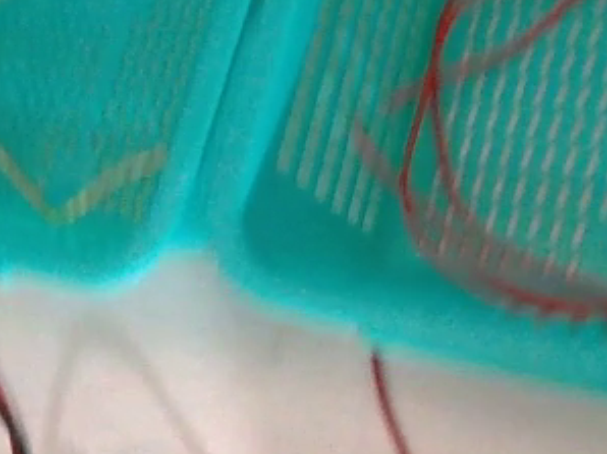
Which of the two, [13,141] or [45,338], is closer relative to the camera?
[45,338]

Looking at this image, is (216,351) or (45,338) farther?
(45,338)

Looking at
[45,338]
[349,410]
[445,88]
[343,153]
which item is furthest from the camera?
[45,338]

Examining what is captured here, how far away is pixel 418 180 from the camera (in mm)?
353

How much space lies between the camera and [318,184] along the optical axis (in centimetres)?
30.3

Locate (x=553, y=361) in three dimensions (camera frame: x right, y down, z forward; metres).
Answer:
(0.069, 0.037, 0.220)

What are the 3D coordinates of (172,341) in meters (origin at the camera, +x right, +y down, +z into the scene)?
(-0.061, 0.054, 0.374)

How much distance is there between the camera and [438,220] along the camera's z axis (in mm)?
346

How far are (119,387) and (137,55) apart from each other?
0.173m

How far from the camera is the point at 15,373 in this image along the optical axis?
0.396 metres

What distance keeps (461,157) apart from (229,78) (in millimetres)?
121

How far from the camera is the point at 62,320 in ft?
1.299

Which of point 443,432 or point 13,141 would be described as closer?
point 443,432

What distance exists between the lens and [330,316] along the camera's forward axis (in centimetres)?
24.3

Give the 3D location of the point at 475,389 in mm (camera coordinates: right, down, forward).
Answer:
(70, 67, 325)

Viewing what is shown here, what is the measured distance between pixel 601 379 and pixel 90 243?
0.580 ft

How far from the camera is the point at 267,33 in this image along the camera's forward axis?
280 mm

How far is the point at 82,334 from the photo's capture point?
39.0cm

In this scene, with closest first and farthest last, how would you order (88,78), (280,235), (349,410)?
1. (280,235)
2. (349,410)
3. (88,78)

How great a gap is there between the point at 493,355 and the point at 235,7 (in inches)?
5.98

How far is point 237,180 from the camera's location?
0.267 metres

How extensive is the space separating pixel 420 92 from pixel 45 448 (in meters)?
0.243

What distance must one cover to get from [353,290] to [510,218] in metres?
0.119
